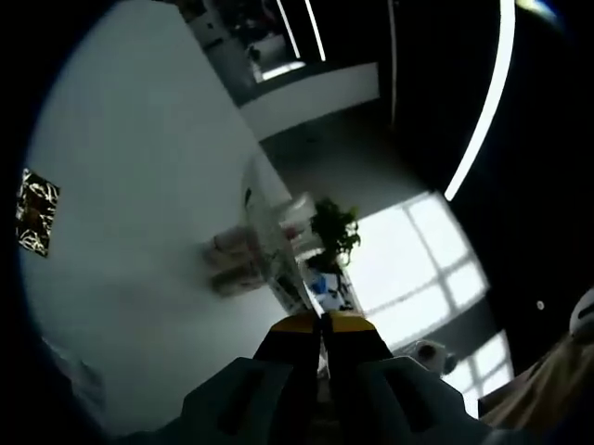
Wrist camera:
**For this image, determine the depth of pixel [202, 143]. Use cm.**
39

**distance camera pixel [198, 366]
Use cm.**
15

**Q: distance between pixel [346, 154] and pixel [400, 166] in cm?**
86

**Tell me the distance from the camera to pixel [459, 222]. Use cm.**
227

**Is it pixel [346, 154] or pixel [393, 220] that's closer to the camera?**
pixel [393, 220]

**What's the camera depth reading for pixel [400, 166] in cm?**
271

**What's the depth to pixel [350, 272] in cm?**
237

